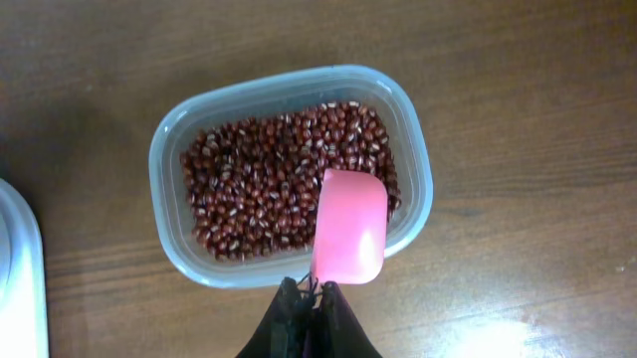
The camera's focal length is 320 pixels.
To sit at the horizontal centre of the frame, the scale at (x=23, y=298) should move right.
Compared with the pink scoop at (x=348, y=257), the scale at (x=23, y=298) sits to the left in the photo.
Against the pink scoop at (x=348, y=257), in depth from the camera, the scale at (x=23, y=298) is farther.
